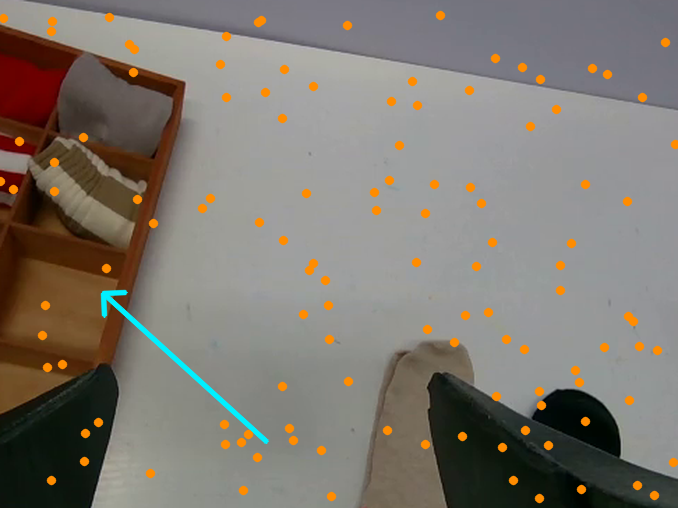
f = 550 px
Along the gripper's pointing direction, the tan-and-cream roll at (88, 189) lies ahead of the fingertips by 24.5 centimeters.
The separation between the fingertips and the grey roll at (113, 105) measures 35.3 centimeters.
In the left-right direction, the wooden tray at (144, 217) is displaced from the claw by 10.8 centimeters left.
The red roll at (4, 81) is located 40.3 centimeters from the end effector's fingertips.
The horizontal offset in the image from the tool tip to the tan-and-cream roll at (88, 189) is 14.8 centimeters left.
